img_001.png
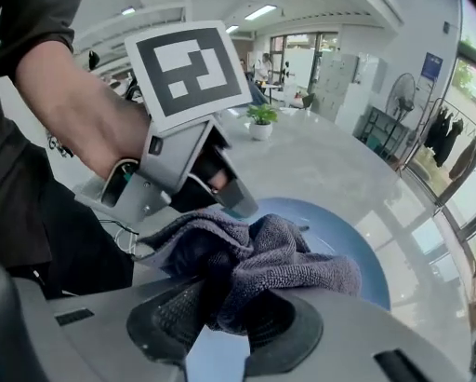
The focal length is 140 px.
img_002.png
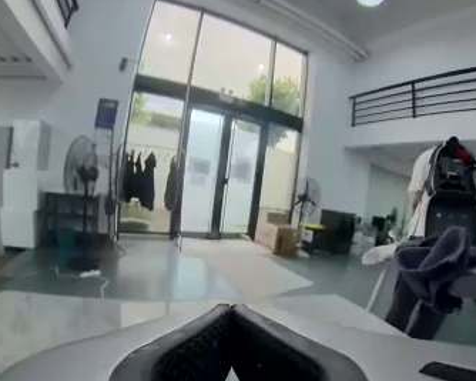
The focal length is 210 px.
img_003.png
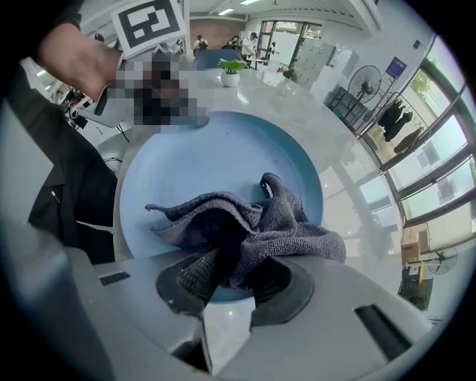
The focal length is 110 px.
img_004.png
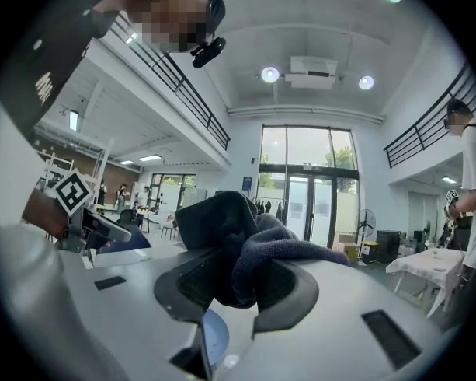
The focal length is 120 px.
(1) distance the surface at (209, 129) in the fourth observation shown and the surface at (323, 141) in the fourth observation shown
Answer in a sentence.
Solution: I'd say 3824mm.
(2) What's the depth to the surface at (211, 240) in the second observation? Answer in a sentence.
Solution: I'd estimate 3749mm.
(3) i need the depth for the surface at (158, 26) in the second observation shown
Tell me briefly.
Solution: Somewhere near 3051mm.
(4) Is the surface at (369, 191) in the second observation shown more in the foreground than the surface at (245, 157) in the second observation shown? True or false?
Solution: false
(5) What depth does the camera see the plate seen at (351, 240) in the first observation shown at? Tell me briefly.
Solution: About 151mm.
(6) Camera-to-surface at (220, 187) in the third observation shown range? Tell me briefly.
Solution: 129mm or so.
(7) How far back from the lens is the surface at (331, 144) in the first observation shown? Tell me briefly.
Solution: Approximately 394mm.
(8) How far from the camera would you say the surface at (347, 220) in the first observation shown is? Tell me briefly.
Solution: About 210mm from the camera.
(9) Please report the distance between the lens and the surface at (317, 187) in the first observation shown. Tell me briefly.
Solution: Looks like 259mm.
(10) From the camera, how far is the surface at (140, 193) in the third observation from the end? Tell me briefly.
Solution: Somewhere near 2881mm.
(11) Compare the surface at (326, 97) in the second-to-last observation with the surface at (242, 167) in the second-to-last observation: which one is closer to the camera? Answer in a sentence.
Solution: The surface at (242, 167) in the second-to-last observation is closest.
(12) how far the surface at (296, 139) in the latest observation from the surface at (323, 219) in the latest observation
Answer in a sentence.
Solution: That's roughly 2770mm.
